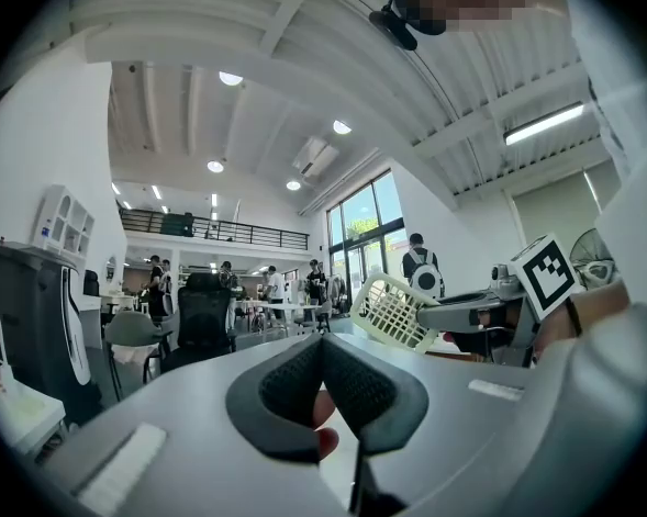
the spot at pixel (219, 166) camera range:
416 cm
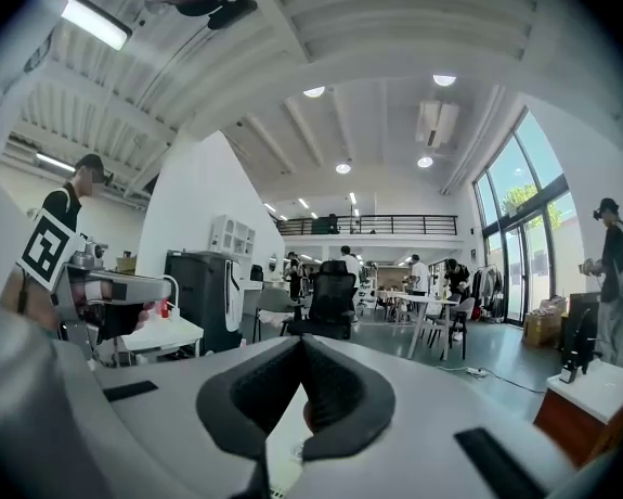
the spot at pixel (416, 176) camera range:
567 cm
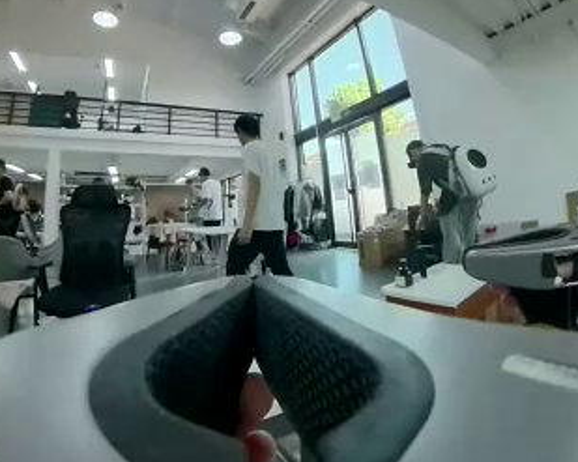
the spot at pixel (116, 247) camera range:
178 cm
